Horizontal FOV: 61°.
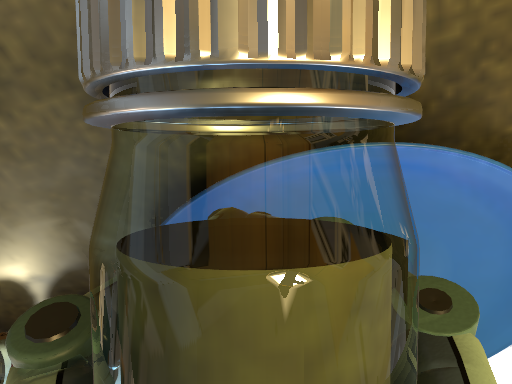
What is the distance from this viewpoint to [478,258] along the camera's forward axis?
0.20 m

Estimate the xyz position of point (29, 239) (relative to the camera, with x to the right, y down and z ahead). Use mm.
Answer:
(-105, 22, 201)

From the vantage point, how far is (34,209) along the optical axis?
0.19 meters

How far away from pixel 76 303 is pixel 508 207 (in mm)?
164

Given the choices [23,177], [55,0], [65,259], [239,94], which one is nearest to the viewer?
[239,94]

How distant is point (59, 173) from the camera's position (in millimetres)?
175

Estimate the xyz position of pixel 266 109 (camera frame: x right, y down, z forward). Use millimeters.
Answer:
(1, -7, 37)

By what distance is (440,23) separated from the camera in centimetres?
13.5

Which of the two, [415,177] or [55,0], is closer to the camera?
[55,0]

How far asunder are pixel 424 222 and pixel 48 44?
15.8 cm

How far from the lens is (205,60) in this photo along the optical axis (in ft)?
0.12

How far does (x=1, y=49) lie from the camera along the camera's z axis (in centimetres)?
13.9

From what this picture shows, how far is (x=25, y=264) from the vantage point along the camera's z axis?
0.21m

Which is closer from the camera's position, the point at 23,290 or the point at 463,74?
the point at 463,74

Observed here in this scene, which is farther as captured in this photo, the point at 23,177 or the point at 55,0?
the point at 23,177

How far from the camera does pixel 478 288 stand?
21.5 centimetres

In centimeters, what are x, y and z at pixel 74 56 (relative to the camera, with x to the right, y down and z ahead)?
(-5.9, -4.4, 14.1)

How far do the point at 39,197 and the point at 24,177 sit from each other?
0.01 meters

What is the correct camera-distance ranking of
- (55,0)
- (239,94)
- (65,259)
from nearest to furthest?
(239,94)
(55,0)
(65,259)

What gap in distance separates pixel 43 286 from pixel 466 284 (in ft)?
0.70

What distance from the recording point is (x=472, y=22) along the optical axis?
13.5cm

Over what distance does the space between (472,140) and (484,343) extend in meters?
0.13
